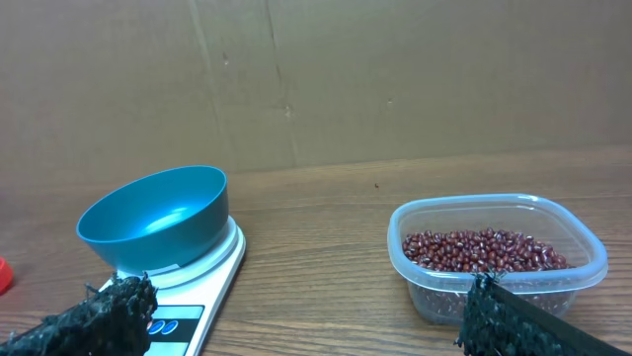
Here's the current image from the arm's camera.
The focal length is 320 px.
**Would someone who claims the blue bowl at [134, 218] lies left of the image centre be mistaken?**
No

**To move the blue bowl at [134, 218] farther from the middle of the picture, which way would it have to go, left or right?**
Left

